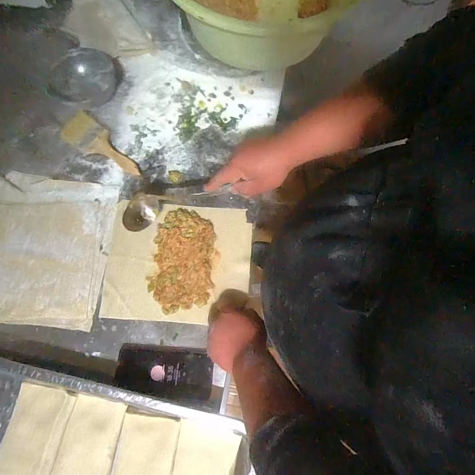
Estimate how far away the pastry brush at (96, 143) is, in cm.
64.5
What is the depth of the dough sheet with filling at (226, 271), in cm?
57.5
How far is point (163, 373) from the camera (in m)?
0.510
